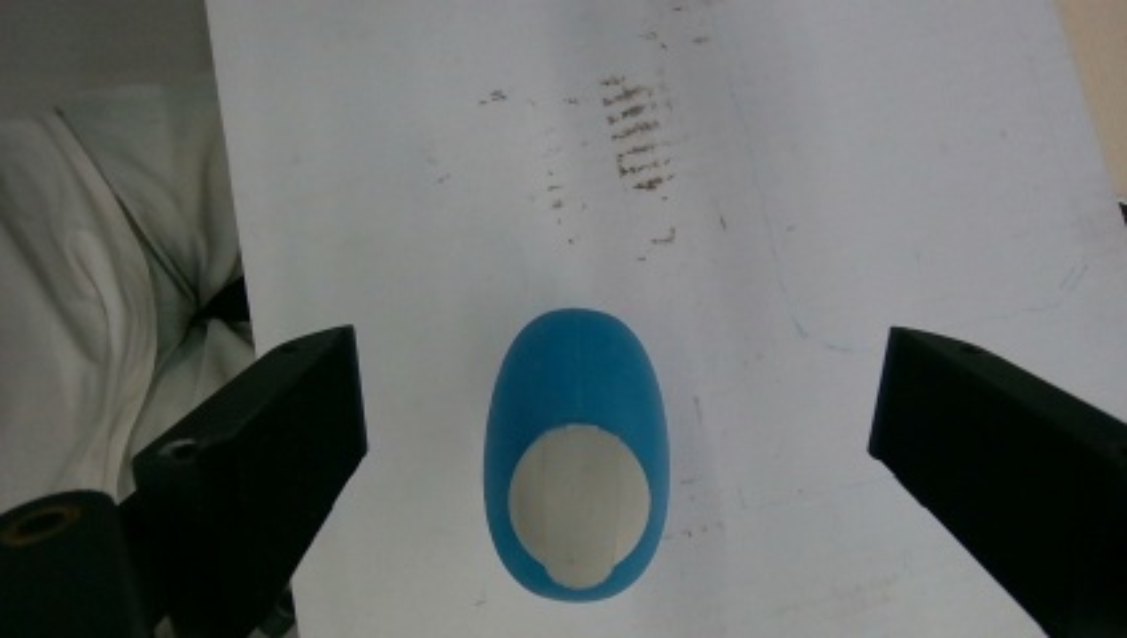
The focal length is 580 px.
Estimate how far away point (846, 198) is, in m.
0.333
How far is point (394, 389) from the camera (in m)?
0.324
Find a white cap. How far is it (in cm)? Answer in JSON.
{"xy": [580, 506], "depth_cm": 12.4}
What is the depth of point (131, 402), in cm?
43.5
